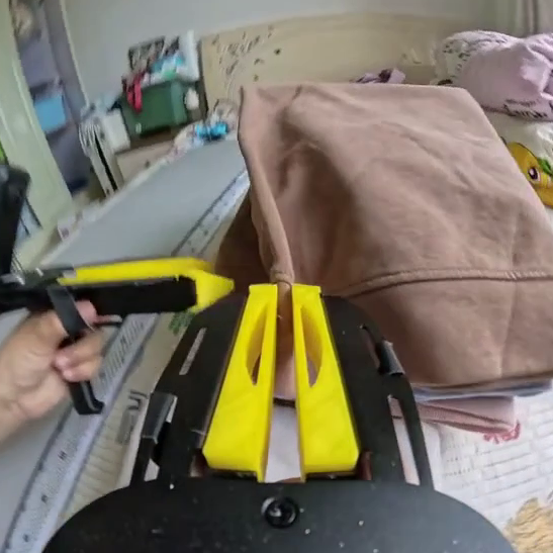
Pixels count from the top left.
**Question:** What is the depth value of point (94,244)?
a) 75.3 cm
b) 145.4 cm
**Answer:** a

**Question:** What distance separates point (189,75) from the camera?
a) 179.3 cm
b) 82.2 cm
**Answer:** a

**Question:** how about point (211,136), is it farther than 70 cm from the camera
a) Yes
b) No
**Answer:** a

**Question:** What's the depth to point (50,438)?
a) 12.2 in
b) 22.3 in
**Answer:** a

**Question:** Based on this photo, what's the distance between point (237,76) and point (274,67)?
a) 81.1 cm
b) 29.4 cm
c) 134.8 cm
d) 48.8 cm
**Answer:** b

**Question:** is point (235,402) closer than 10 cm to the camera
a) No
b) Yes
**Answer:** b

